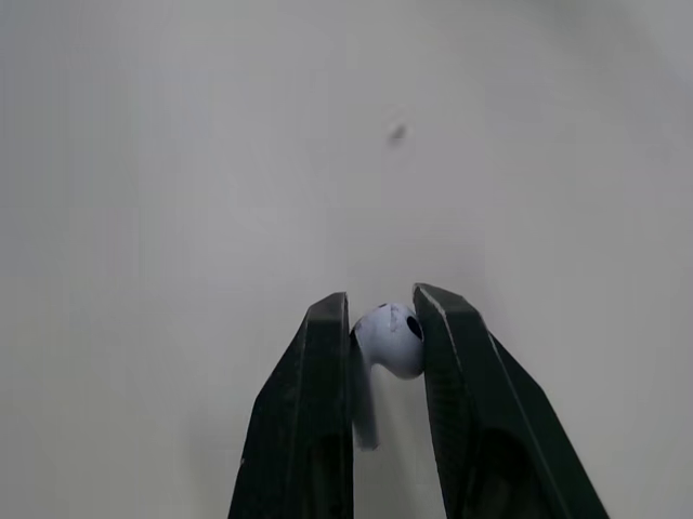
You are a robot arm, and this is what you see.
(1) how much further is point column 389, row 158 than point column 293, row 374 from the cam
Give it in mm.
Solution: Roughly 68 millimetres
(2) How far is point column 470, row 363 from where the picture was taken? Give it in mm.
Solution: Roughly 66 millimetres
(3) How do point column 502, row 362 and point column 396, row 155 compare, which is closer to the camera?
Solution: Point column 502, row 362
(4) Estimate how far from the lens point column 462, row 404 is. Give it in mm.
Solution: Roughly 64 millimetres
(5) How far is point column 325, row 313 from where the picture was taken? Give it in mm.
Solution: Roughly 79 millimetres
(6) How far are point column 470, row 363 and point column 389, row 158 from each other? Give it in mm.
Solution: Roughly 86 millimetres
